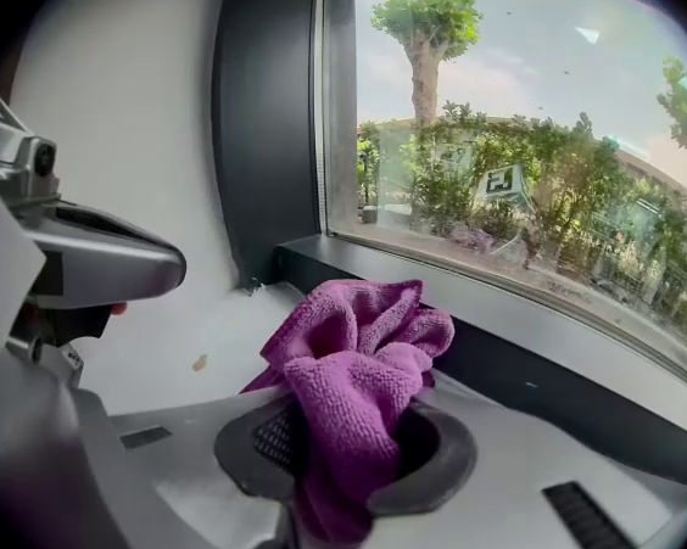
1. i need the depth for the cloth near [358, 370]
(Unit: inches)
2.6 inches
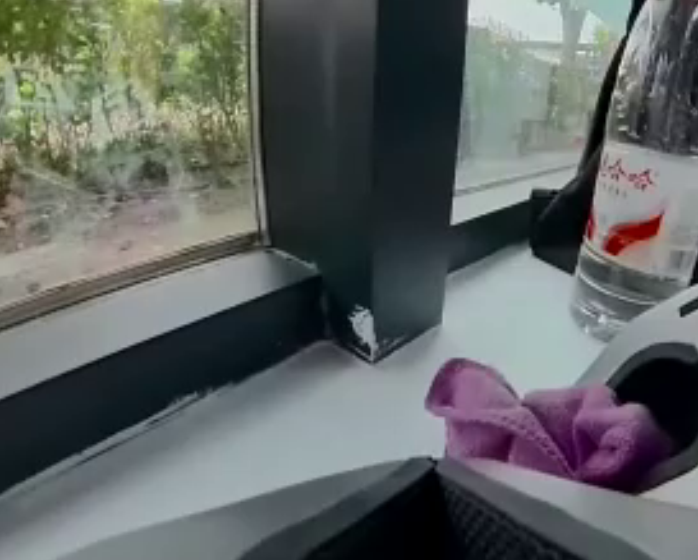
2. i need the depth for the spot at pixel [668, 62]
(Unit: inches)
6.7 inches
